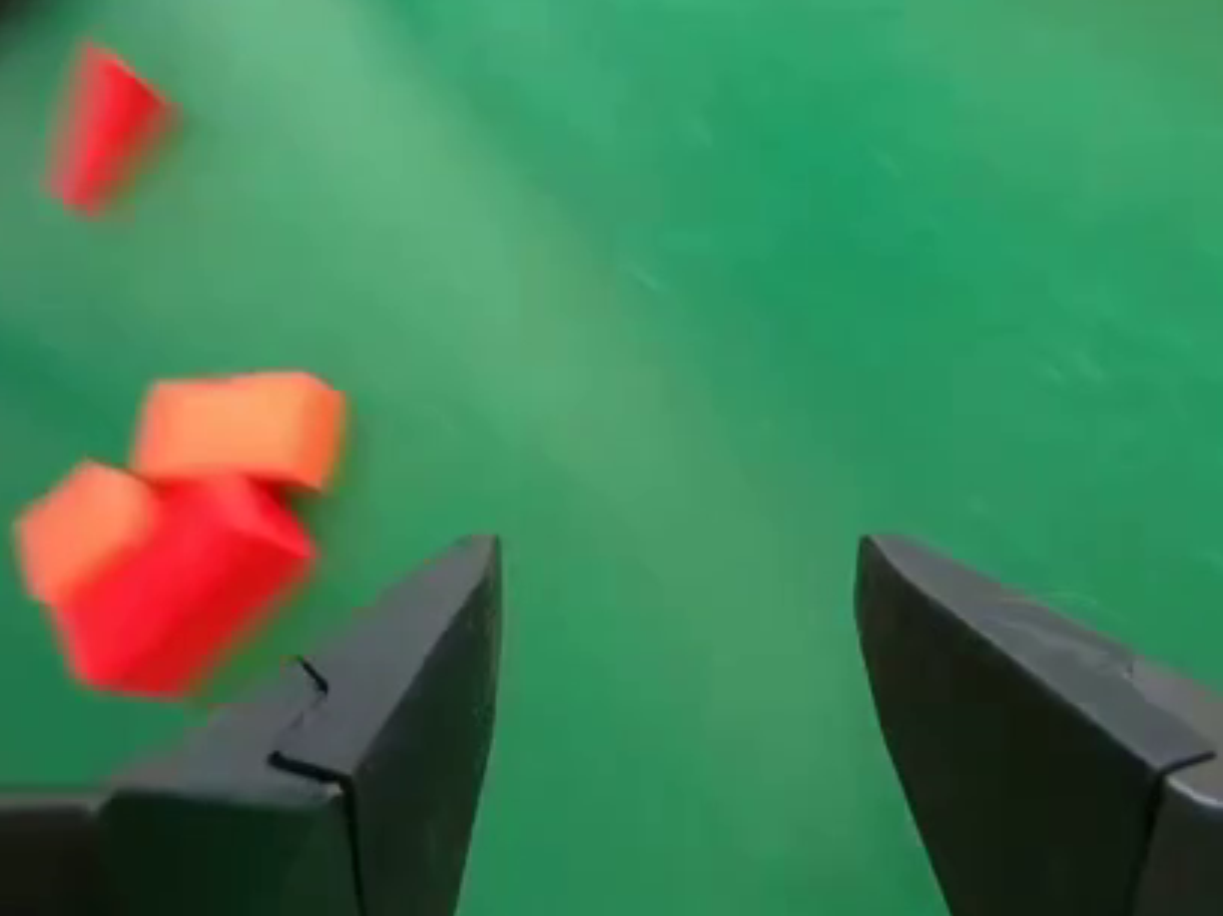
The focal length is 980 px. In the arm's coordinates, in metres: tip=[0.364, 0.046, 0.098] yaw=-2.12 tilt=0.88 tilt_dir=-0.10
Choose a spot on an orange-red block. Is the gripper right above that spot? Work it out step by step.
Orange-red block: at (172, 605)
Where the gripper would land: (902, 700)
Error right in the image ≈ -0.178 m
Error up in the image ≈ 0.030 m
Image right, in the arm's axes = (cos(yaw), sin(yaw)) = (cos(-2.12), sin(-2.12)) = (-0.522, -0.853)
Image up, in the arm's axes = (-sin(yaw), cos(yaw)) = (0.853, -0.522)
Move = error right · image right + error up · image up = -0.178 · (-0.522, -0.853) + 0.030 · (0.853, -0.522) = (0.119, 0.136) m
Goal = tip + move = (0.364, 0.046) + (0.119, 0.136) = (0.483, 0.182) m
Length of the move = √(0.119² + 0.136²) = 0.181 m
Lined up (within 0.02 m)? 0.181 ≥ 0.02, so no
